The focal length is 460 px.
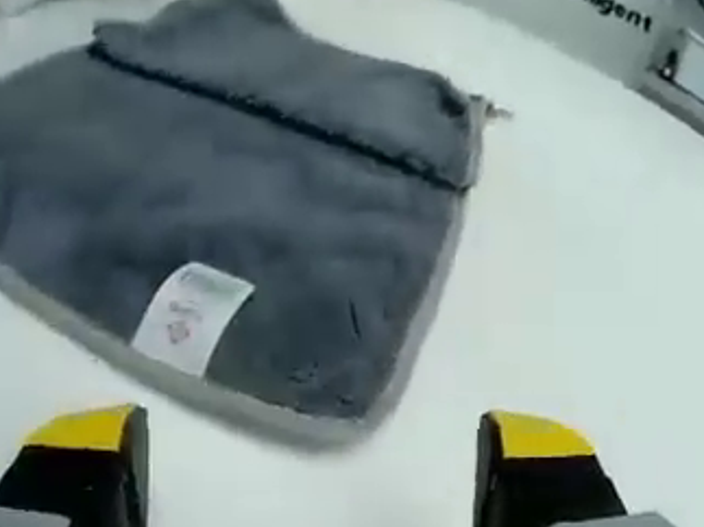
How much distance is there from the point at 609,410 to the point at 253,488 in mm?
155

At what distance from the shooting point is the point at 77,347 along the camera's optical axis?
14.2 cm

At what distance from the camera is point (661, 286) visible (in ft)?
0.779

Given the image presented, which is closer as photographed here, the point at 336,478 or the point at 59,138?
the point at 336,478

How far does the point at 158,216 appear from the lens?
0.178 m

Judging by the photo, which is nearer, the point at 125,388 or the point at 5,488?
the point at 5,488

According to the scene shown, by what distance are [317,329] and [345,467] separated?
0.168 ft

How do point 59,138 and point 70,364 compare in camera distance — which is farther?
point 59,138

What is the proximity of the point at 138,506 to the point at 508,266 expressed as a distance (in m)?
0.188

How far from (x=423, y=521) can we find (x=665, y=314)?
0.186 m

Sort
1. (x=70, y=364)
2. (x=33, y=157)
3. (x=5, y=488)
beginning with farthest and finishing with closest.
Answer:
(x=33, y=157), (x=70, y=364), (x=5, y=488)

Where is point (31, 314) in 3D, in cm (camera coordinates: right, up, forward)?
(-11.9, -2.4, 14.3)

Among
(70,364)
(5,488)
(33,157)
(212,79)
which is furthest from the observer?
(212,79)

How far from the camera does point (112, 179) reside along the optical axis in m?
0.184

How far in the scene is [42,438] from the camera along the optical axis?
0.253 feet

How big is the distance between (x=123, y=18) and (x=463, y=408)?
1.099 feet

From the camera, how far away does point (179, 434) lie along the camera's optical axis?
0.450 feet

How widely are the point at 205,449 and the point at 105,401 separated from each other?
3.8 centimetres

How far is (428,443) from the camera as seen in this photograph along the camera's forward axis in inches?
6.20

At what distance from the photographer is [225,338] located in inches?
6.18

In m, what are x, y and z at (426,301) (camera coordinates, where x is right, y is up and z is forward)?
(0.031, -0.016, 0.191)

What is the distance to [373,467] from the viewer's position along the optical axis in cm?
14.8

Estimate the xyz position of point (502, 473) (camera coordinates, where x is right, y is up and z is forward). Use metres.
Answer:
(0.030, -0.042, 0.080)
